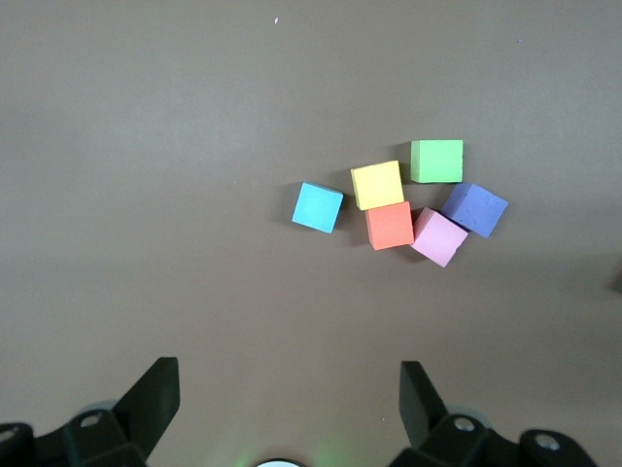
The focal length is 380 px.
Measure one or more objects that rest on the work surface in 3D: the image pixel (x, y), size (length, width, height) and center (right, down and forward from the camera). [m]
1. green cube: [439, 161], [0.066, 0.057, 0.058], [0.180, -0.107, 0.560] m
2. light blue cube: [476, 209], [0.072, 0.061, 0.059], [0.241, -0.040, 0.570] m

